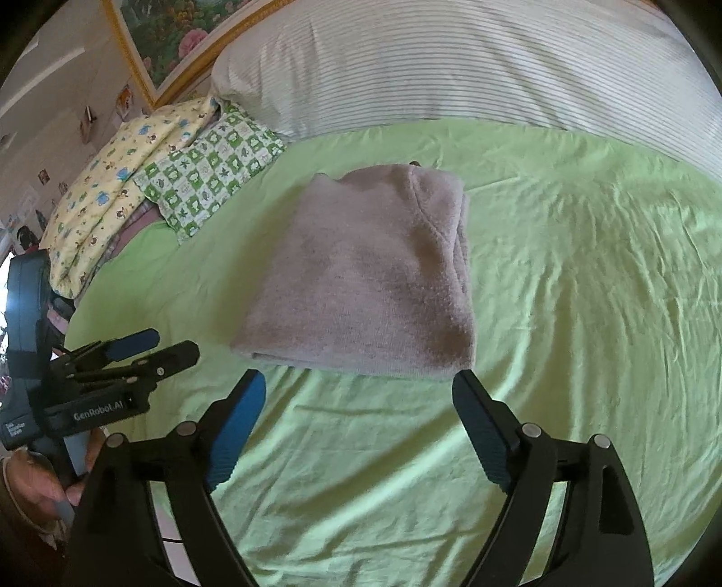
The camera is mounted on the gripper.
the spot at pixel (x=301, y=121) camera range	20.4 inches.
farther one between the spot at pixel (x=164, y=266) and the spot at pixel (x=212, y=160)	The spot at pixel (x=212, y=160).
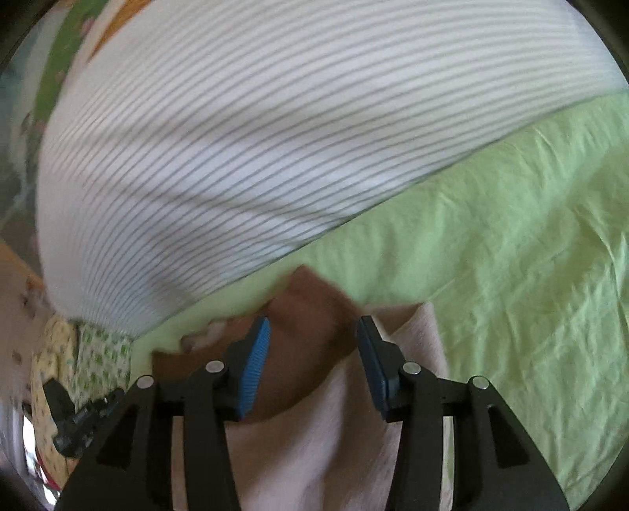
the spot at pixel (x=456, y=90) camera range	5.2 inches.
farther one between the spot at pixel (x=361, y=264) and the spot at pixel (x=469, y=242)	The spot at pixel (x=361, y=264).
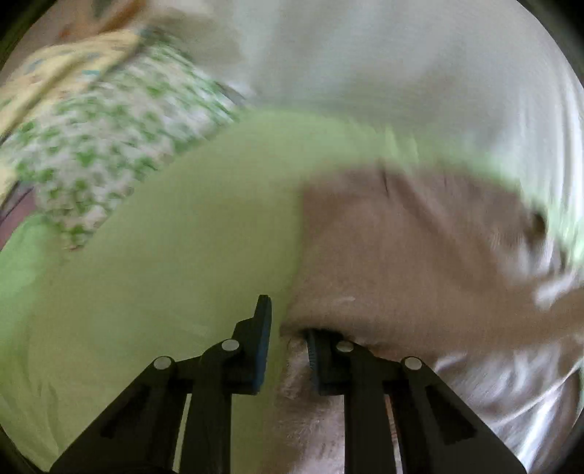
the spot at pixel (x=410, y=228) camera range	7.1 inches.
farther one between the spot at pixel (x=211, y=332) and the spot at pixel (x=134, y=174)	The spot at pixel (x=134, y=174).
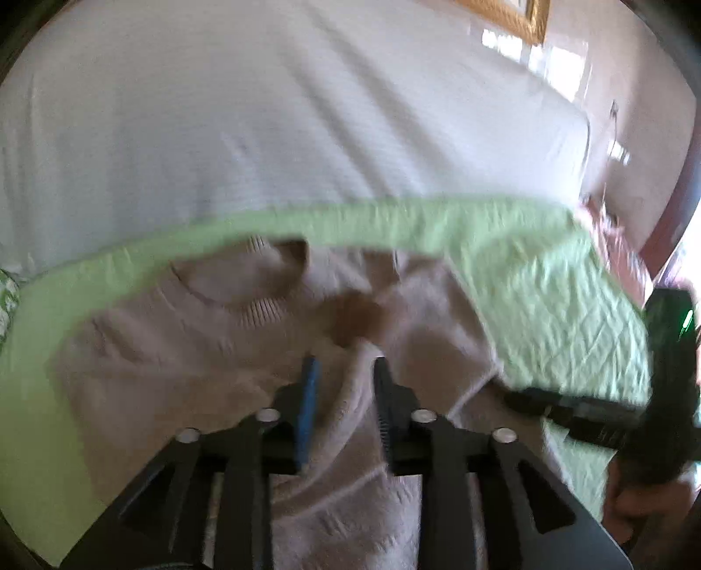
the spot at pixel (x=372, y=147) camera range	12.5 inches.
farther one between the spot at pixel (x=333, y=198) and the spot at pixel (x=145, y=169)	The spot at pixel (x=333, y=198).
